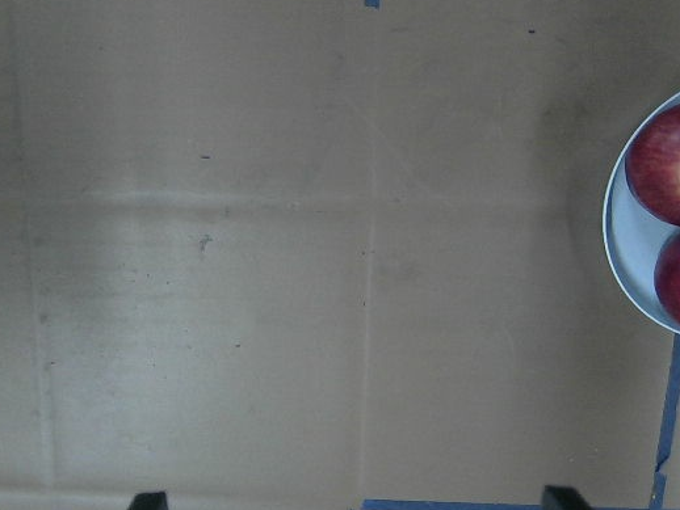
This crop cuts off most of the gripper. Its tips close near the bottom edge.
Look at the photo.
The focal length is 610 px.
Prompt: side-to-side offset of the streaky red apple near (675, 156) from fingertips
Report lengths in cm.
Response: 20.1cm to the right

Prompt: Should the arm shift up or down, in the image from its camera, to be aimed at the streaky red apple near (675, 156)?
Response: up

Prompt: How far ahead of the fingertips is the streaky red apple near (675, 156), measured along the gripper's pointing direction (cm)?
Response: 20.7cm

